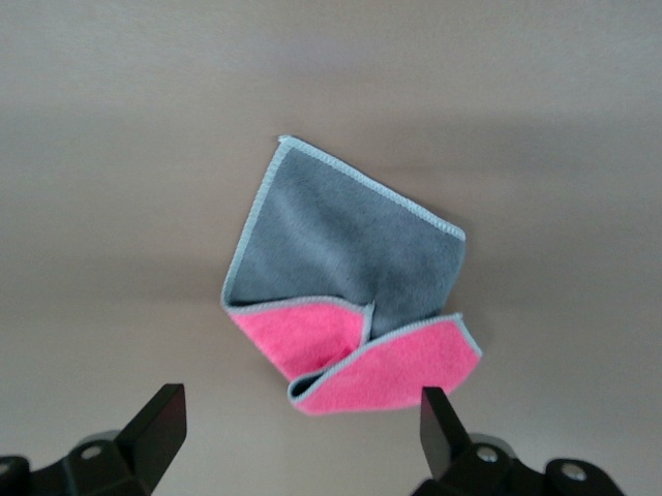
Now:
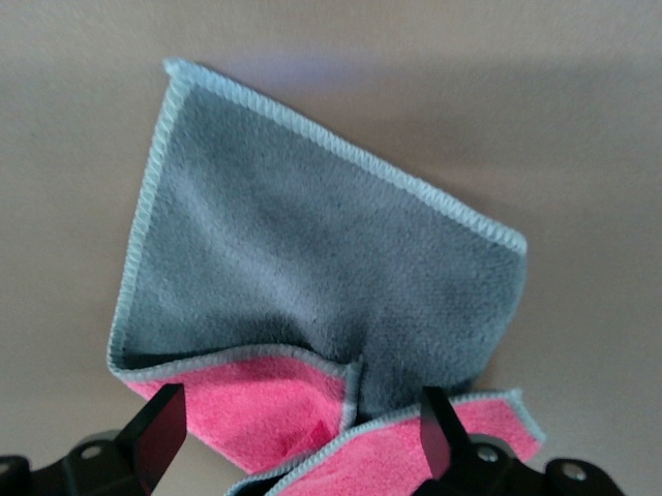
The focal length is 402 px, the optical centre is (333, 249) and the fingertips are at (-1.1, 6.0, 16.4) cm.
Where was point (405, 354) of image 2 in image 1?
[399, 298]
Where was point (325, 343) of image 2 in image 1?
[352, 293]
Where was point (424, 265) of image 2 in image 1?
[410, 246]
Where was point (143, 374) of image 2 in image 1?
[243, 310]
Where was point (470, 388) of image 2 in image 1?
[435, 314]
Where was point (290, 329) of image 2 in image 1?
[331, 285]
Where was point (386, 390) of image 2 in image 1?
[388, 319]
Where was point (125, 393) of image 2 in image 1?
[227, 320]
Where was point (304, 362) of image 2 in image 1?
[339, 305]
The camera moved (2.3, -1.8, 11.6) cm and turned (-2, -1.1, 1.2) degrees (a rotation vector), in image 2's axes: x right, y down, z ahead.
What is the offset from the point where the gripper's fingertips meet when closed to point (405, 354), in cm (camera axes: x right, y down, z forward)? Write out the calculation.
Match in image 1: (399, 298)
Lens distortion: small
Corrected for the turn = (399, 298) rotated by (2, 1.1, -1.2) degrees = (408, 282)
Shift in y = 282 − 354 = -72 px
Pixels from centre = 282 − 249 = 33 px
Depth = (focal length × move down − pixels from centre × move ahead) / shift = (402 × (-1.8) − 33 × 11.6) / (-72) = (-723.6 − 382.8) / (-72) = -1106.4 / (-72) = 15.4 cm
Right of the camera = (x − centre x) × depth / focal length = (405 − 333) × 15.4 / 402 = 2.8 cm
Down from the camera = (y − centre y) × depth / focal length = (354 − 249) × 15.4 / 402 = 4.0 cm
Offset = (right, down, depth) − fingertips = (2.8, 4.0, 15.4) − (-1.1, 6.0, 16.4) = (3.9, -2.0, -1.0) cm
Between the fingers? no
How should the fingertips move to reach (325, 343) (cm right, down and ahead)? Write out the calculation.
Match in image 1: (352, 293)
Lens distortion: small
Corrected for the turn = (352, 293) rotated by (2, 1.1, -1.2) degrees = (360, 278)
Shift in y = 278 − 343 = -65 px
Pixels from centre = 278 − 249 = 29 px
Depth = (focal length × move down − pixels from centre × move ahead) / shift = (402 × (-1.8) − 29 × 11.6) / (-65) = (-723.6 − 336.4) / (-65) = -1060 / (-65) = 16.3 cm
Right of the camera = (x − centre x) × depth / focal length = (325 − 333) × 16.3 / 402 = -0.3 cm
Down from the camera = (y − centre y) × depth / focal length = (343 − 249) × 16.3 / 402 = 3.8 cm
Offset = (right, down, depth) − fingertips = (-0.3, 3.8, 16.3) − (-1.1, 6.0, 16.4) = (0.8, -2.2, -0.1) cm
Between the fingers? no
